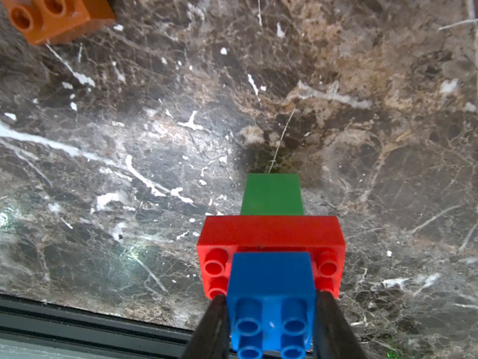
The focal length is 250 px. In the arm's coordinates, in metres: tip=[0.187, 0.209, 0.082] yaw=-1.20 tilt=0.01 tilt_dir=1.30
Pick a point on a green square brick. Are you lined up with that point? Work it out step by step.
Green square brick: pixel (272, 192)
Spot straight below the gripper: (275, 306)
Offset right in the image ~ -0.002 m
Offset up in the image ~ 0.014 m
Image right, in the arm's axes = (cos(yaw), sin(yaw)) = (cos(-1.20), sin(-1.20)) = (0.362, -0.932)
Image up, in the arm's axes = (-sin(yaw), cos(yaw)) = (0.932, 0.362)
Move = offset right * image right + offset up * image up = -0.002 * (0.362, -0.932) + 0.014 * (0.932, 0.362) = (0.012, 0.007) m
Goal = tip + move = (0.187, 0.209) + (0.012, 0.007) = (0.199, 0.216) m
Length of the move = sqrt(0.012**2 + 0.007**2) = 0.014 m
Lined up (within 0.02 m)? 0.014 < 0.02, so yes
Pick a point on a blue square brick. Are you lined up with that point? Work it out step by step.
Blue square brick: pixel (270, 290)
Spot straight below the gripper: (275, 306)
Offset right in the image ~ -0.002 m
Offset up in the image ~ 0.012 m
Image right, in the arm's axes = (cos(yaw), sin(yaw)) = (cos(-1.20), sin(-1.20)) = (0.362, -0.932)
Image up, in the arm's axes = (-sin(yaw), cos(yaw)) = (0.932, 0.362)
Move = offset right * image right + offset up * image up = -0.002 * (0.362, -0.932) + 0.012 * (0.932, 0.362) = (0.010, 0.006) m
Goal = tip + move = (0.187, 0.209) + (0.010, 0.006) = (0.197, 0.215) m
Length of the move = sqrt(0.010**2 + 0.006**2) = 0.012 m
Lined up (within 0.02 m)? 0.012 < 0.02, so yes
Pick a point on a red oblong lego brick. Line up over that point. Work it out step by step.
Red oblong lego brick: pixel (230, 234)
Spot straight below the gripper: (275, 306)
Offset right in the image ~ -0.019 m
Offset up in the image ~ 0.014 m
Image right, in the arm's axes = (cos(yaw), sin(yaw)) = (cos(-1.20), sin(-1.20)) = (0.362, -0.932)
Image up, in the arm's axes = (-sin(yaw), cos(yaw)) = (0.932, 0.362)
Move = offset right * image right + offset up * image up = -0.019 * (0.362, -0.932) + 0.014 * (0.932, 0.362) = (0.006, 0.023) m
Goal = tip + move = (0.187, 0.209) + (0.006, 0.023) = (0.193, 0.232) m
Length of the move = sqrt(0.006**2 + 0.023**2) = 0.024 m
Lined up already (within 0.02 m)? 0.024 >= 0.02, so no
